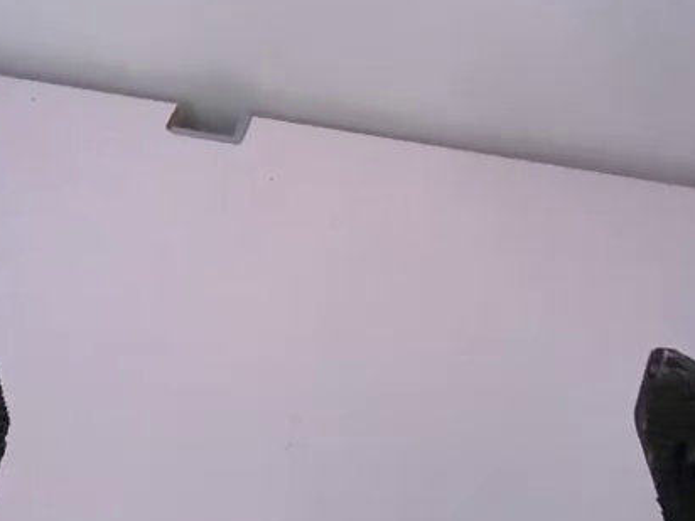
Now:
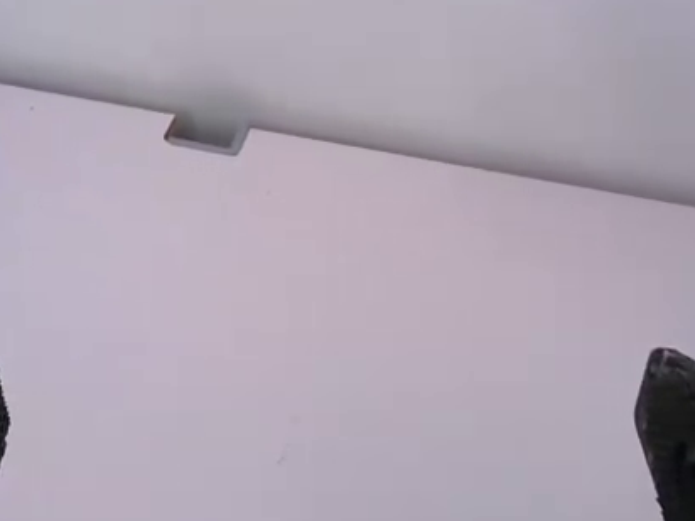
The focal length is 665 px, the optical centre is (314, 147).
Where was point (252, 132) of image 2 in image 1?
[254, 120]
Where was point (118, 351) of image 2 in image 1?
[125, 340]
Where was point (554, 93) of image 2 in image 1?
[556, 77]
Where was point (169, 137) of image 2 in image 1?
[171, 127]
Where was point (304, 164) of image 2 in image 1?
[307, 151]
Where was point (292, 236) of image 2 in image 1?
[296, 224]
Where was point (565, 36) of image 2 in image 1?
[567, 19]
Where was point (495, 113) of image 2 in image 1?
[497, 98]
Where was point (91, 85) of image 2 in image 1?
[93, 76]
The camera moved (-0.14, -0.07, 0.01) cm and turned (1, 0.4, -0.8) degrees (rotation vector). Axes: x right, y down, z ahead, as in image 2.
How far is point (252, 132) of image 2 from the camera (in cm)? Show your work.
Match in image 1: (254, 120)
Lens distortion: small
Without the rotation = (254, 120) rotated by (-1, -0.4, 0.8) degrees = (250, 131)
Disparity in x = 250 - 252 = -2 px, too small to triangulate
Depth ≈ 53.8 cm
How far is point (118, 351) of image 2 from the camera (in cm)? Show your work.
Match in image 1: (125, 340)
Lens distortion: small
Without the rotation = (125, 340) rotated by (-1, -0.4, 0.8) degrees = (116, 350)
Disparity in x = 116 - 118 = -2 px, too small to triangulate
Depth ≈ 41.5 cm
